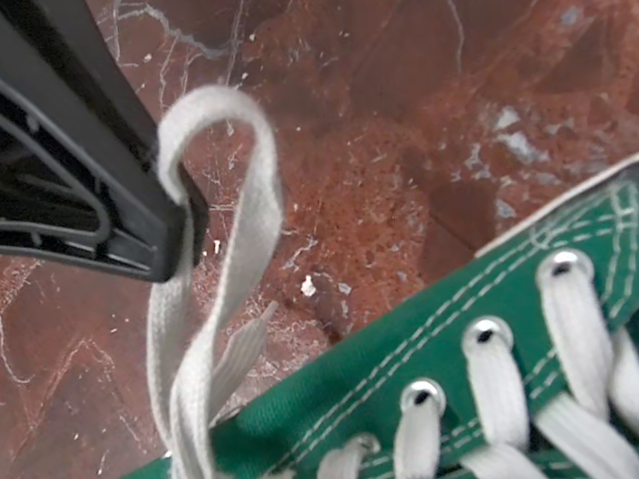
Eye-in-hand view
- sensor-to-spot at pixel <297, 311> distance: 0.19 meters
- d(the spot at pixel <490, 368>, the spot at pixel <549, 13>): 0.11 meters
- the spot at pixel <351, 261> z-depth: 0.18 meters
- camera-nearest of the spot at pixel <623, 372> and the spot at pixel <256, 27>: the spot at pixel <623, 372>
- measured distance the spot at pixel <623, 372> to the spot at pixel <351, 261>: 0.09 meters
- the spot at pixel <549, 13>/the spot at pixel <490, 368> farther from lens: the spot at pixel <549, 13>
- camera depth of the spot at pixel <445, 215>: 0.17 meters
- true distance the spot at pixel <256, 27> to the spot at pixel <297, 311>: 0.11 meters
